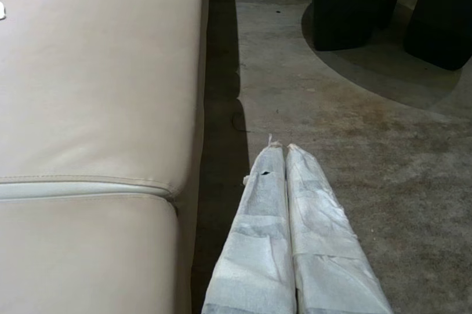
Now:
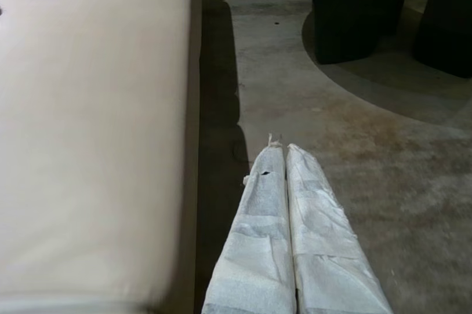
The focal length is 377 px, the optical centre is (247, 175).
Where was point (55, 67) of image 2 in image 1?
[84, 17]
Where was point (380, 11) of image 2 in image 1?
[374, 3]
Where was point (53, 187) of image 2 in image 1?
[88, 106]
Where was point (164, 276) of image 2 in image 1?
[181, 174]
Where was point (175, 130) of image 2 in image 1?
[190, 72]
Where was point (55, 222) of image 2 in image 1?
[91, 129]
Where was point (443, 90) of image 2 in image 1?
[429, 80]
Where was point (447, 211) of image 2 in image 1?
[424, 183]
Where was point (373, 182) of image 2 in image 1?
[360, 155]
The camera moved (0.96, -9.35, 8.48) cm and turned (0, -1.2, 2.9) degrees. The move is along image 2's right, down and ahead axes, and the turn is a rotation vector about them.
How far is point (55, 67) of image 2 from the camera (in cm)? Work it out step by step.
Match in image 1: (84, 17)
Lens distortion: small
Without the rotation = (84, 17) rotated by (0, 1.2, -2.9) degrees = (86, 27)
Parallax in y = 27 - 67 = -40 px
Pixels from centre = 27 - 175 = -148 px
Depth = (focal length * move down - pixels from centre * move ahead) / parallax = (377 * (-9.35) - (-148) * 8.48) / (-40) = (-3524.95 - (-1255.04)) / (-40) = -2269.91 / (-40) = 56.7 cm
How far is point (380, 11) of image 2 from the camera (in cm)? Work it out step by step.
Match in image 1: (374, 3)
Lens distortion: small
Without the rotation = (374, 3) rotated by (0, 1.2, -2.9) degrees = (374, -5)
Parallax in y = -5 - 11 = -16 px
Pixels from centre = -5 - 175 = -180 px
Depth = (focal length * move down - pixels from centre * move ahead) / parallax = (377 * (-9.35) - (-180) * 8.48) / (-16) = (-3524.95 - (-1526.4)) / (-16) = -1998.55 / (-16) = 124.9 cm
